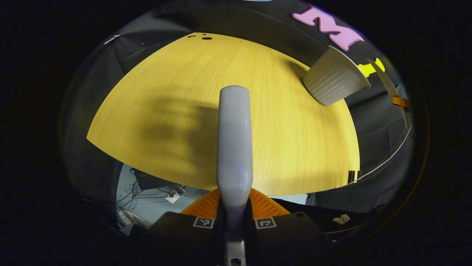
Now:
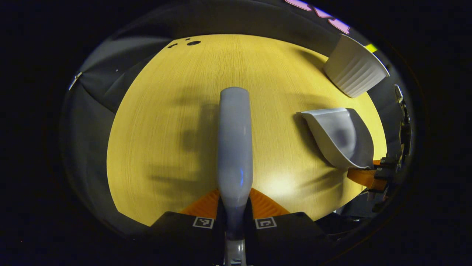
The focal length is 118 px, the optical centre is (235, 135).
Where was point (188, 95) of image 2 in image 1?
[186, 66]
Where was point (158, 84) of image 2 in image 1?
[168, 57]
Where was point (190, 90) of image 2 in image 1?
[188, 64]
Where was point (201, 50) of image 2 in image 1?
[208, 43]
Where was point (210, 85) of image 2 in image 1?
[203, 64]
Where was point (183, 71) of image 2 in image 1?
[190, 53]
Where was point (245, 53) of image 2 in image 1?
[239, 51]
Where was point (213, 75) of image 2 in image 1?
[208, 60]
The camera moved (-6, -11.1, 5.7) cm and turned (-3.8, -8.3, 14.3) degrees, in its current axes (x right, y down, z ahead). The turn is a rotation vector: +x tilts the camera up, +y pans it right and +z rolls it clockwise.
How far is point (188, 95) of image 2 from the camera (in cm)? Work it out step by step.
Same point in image 1: (186, 66)
Lens distortion: too large to triangulate
Depth ≈ 21.3 cm
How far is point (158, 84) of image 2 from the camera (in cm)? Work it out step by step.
Same point in image 1: (168, 57)
Lens distortion: too large to triangulate
Depth ≈ 22.0 cm
